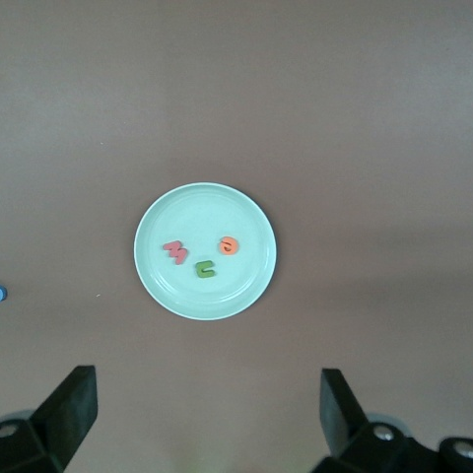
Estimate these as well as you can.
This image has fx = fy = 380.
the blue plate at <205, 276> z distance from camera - 22 inches
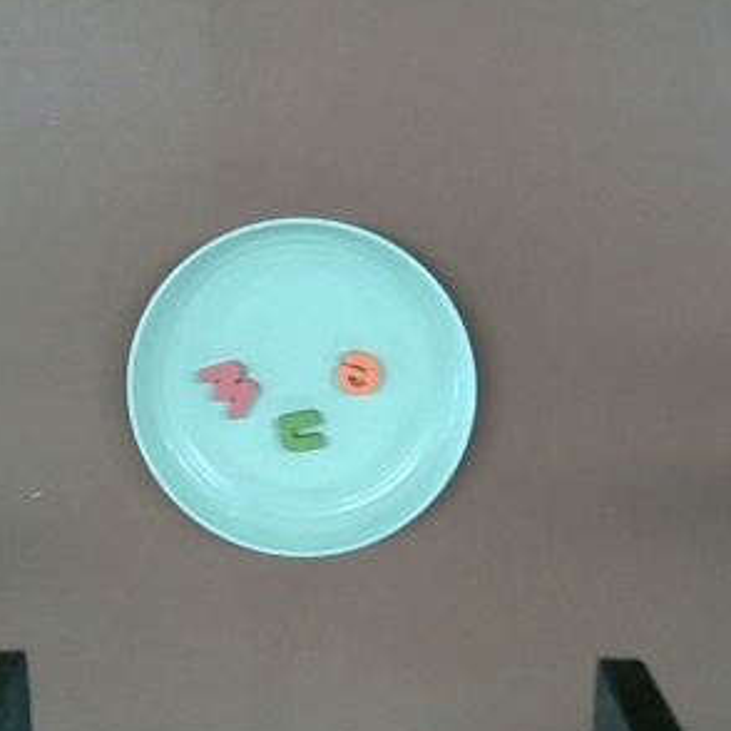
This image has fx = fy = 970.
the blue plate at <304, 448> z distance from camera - 23 inches
